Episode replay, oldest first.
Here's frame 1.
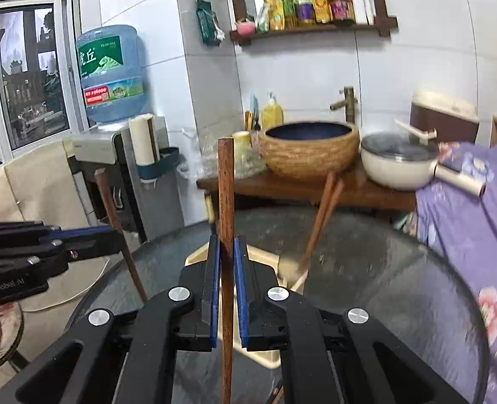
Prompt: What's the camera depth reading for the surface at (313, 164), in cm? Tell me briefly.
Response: Depth: 81.4 cm.

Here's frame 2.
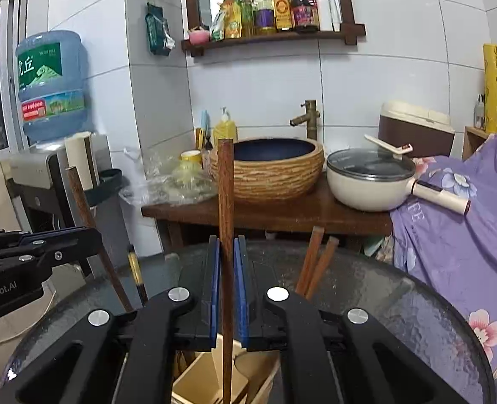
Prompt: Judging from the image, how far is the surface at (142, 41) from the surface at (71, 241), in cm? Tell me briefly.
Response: About 88.3 cm apart.

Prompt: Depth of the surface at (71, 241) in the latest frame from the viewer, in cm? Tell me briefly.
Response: 12.4 cm.

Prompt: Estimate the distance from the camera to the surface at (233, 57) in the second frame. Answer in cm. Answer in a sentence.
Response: The depth is 98.6 cm.

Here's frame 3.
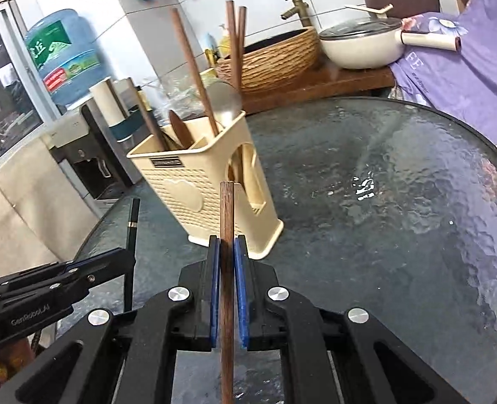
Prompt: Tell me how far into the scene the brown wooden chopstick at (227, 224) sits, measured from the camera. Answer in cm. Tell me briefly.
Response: 13.6 cm.

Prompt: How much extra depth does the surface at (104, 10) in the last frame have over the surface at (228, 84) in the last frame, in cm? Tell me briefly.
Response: Something like 47.4 cm.

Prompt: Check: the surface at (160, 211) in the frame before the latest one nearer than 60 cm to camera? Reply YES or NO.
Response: NO

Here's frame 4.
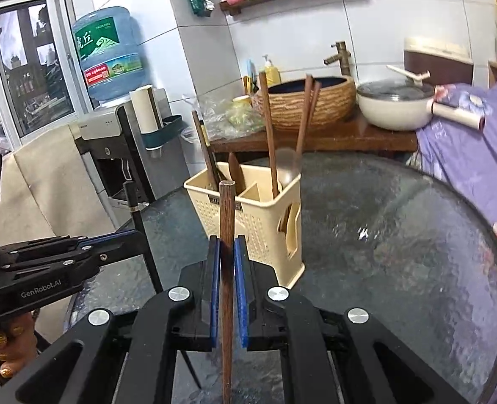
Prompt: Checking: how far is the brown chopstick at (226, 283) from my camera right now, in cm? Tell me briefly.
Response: Somewhere near 12.7 cm.

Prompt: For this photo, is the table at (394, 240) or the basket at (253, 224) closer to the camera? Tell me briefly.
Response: The basket, by the look of it.

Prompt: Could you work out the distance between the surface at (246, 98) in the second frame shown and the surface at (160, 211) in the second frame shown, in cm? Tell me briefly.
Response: ~59.8 cm

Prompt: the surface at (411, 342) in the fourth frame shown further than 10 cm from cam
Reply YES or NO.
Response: YES

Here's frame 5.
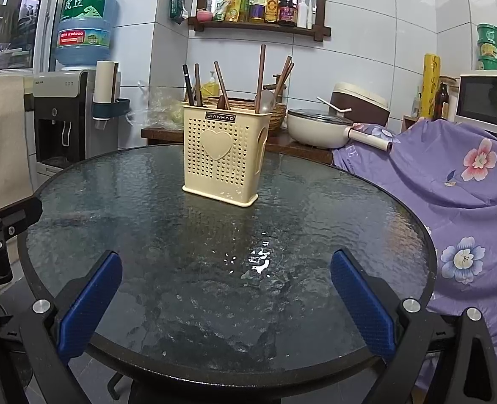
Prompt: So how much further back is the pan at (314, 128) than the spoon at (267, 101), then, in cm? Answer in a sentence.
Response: That's about 52.8 cm.

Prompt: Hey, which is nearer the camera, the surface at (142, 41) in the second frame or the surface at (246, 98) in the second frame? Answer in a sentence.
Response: The closer one is the surface at (142, 41) in the second frame.

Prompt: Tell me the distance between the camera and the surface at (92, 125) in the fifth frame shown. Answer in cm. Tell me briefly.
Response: Estimated at 88.6 cm.

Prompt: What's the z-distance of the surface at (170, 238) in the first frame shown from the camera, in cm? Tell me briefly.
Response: Depth: 65.6 cm.

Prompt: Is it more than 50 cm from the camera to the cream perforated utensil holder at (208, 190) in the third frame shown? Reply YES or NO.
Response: NO

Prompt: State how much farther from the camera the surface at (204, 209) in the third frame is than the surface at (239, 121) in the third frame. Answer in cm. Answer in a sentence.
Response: The surface at (204, 209) in the third frame sits 5.2 cm further back.

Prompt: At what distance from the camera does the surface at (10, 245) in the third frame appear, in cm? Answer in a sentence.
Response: It's 70.7 cm away.

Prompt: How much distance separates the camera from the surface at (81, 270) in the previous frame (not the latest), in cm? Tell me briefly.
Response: 12.4 cm from the camera.

